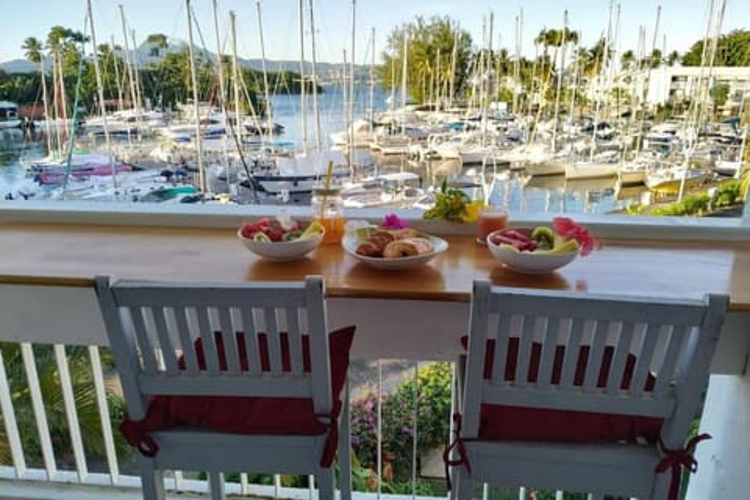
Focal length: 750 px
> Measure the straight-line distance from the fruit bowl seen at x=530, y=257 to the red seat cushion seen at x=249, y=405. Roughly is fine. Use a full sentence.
distance from the fruit bowl seen at x=530, y=257 to the red seat cushion seen at x=249, y=405 is roughly 2 feet
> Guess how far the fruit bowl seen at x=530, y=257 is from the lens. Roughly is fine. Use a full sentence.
The fruit bowl seen at x=530, y=257 has a depth from the camera of 5 feet.
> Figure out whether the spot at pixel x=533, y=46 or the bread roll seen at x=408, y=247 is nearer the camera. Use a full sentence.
From the camera's viewpoint, the closer of the bread roll seen at x=408, y=247 and the spot at pixel x=533, y=46 is the bread roll seen at x=408, y=247.
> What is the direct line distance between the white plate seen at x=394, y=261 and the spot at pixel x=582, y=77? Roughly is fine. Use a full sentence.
A string stretched from the white plate seen at x=394, y=261 to the spot at pixel x=582, y=77 would measure 3 feet.
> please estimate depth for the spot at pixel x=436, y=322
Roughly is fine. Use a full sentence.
From where the picture was taken, the spot at pixel x=436, y=322 is about 6 feet away.
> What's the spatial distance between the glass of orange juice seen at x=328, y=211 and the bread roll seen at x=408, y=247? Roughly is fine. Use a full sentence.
The glass of orange juice seen at x=328, y=211 and the bread roll seen at x=408, y=247 are 1 foot apart.
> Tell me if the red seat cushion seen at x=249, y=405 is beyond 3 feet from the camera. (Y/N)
Y
